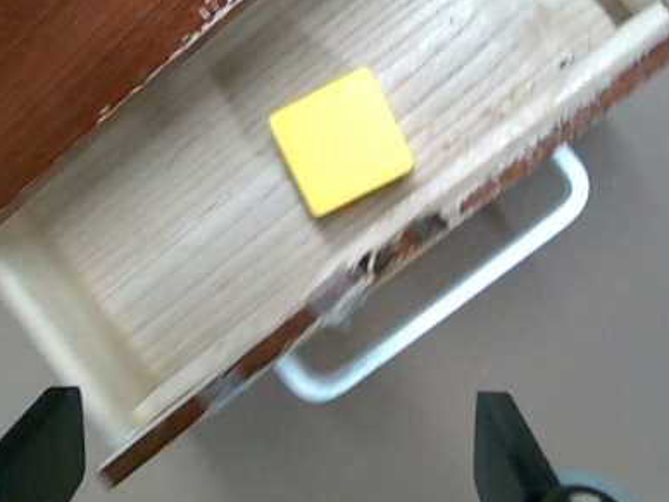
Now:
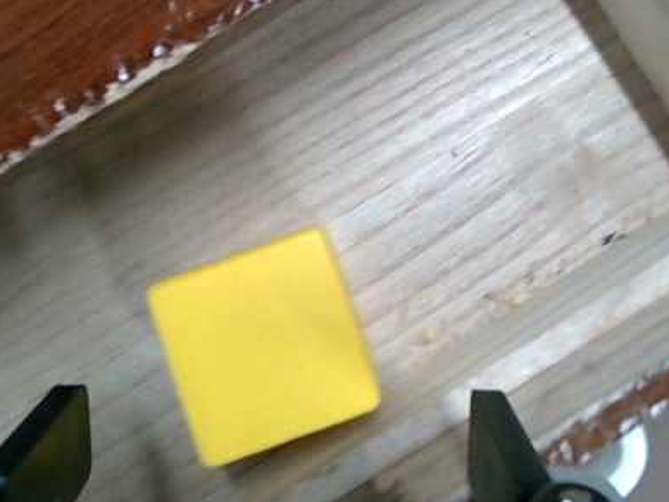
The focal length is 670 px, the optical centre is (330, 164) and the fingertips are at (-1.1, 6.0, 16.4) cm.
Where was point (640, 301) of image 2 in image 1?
[571, 90]
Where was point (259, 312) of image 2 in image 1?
[336, 119]
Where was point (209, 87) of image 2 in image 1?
out of view
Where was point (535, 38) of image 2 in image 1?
out of view
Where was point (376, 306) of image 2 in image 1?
[412, 127]
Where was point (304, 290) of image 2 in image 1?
[361, 103]
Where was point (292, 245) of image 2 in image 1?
[353, 76]
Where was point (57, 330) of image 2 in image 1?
[209, 170]
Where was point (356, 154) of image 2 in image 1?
[386, 30]
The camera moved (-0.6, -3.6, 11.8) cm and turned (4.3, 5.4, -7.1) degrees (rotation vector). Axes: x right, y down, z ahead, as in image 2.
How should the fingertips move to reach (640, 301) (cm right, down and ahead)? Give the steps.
Same point in image 1: (571, 90)
Lens distortion: small
With the camera's turn undone = (571, 90) rotated by (-4.3, -5.4, 7.1) degrees = (505, 167)
Shift in x = 505 - 640 = -135 px
Pixels from centre = 505 - 330 = 175 px
Depth = (focal length * move right - pixels from centre * move ahead) / shift = (670 * (-0.6) - 175 * 11.8) / (-135) = (-402 - 2065) / (-135) = -2467 / (-135) = 18.3 cm
Right of the camera = (x - centre x) * depth / focal length = (640 - 330) * 18.3 / 670 = 8.5 cm
Down from the camera = (y - centre y) * depth / focal length = (301 - 164) * 18.3 / 670 = 3.7 cm
Offset = (right, down, depth) - fingertips = (8.5, 3.7, 18.3) - (-1.1, 6.0, 16.4) = (9.6, -2.3, 1.9) cm
Is that point where the fingertips would close? no
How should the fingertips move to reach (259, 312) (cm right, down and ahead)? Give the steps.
Same point in image 1: (336, 119)
Lens distortion: small
With the camera's turn undone = (336, 119) rotated by (-4.3, -5.4, 7.1) degrees = (275, 166)
Shift in y = 166 - 312 = -146 px
Pixels from centre = 166 - 164 = 2 px
Depth = (focal length * move down - pixels from centre * move ahead) / shift = (670 * (-3.6) - 2 * 11.8) / (-146) = (-2412 - 23.6) / (-146) = -2435.6 / (-146) = 16.7 cm
Right of the camera = (x - centre x) * depth / focal length = (259 - 330) * 16.7 / 670 = -1.8 cm
Down from the camera = (y - centre y) * depth / focal length = (312 - 164) * 16.7 / 670 = 3.7 cm
Offset = (right, down, depth) - fingertips = (-1.8, 3.7, 16.7) - (-1.1, 6.0, 16.4) = (-0.7, -2.3, 0.3) cm
Is that point where the fingertips would close? no
